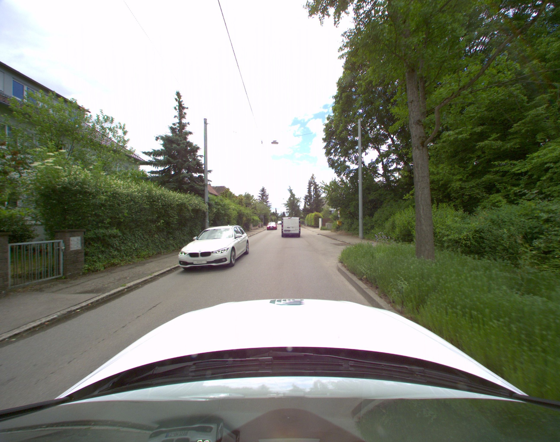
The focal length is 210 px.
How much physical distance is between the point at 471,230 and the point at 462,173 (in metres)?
4.84

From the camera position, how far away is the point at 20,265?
16.2ft

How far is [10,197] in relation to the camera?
4.68 metres

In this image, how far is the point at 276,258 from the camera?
28.4 ft

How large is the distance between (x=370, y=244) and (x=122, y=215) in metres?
8.83

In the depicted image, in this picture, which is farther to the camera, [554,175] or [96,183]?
[554,175]

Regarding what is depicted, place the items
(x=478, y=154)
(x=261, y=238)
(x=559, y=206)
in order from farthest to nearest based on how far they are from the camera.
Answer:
(x=261, y=238) > (x=478, y=154) > (x=559, y=206)

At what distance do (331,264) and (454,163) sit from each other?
32.5 ft

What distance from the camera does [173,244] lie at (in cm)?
1142

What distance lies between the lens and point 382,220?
1491cm

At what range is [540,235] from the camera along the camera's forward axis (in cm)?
551

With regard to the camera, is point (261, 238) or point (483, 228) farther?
point (261, 238)

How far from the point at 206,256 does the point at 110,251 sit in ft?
11.1

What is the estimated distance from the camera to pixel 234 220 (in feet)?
81.6

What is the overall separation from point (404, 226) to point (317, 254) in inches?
211

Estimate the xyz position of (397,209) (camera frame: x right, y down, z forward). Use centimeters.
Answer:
(805, -75, 1490)

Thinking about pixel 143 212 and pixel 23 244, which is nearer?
pixel 23 244

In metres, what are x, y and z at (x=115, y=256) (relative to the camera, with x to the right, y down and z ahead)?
(-6.09, 1.32, 7.59)

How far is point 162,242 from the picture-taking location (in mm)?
10482

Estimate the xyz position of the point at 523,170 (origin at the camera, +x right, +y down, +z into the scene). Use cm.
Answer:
(830, -168, 726)

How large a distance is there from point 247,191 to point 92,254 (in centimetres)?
4782

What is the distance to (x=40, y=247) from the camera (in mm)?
5300

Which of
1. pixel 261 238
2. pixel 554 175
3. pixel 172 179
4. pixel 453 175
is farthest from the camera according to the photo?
pixel 261 238
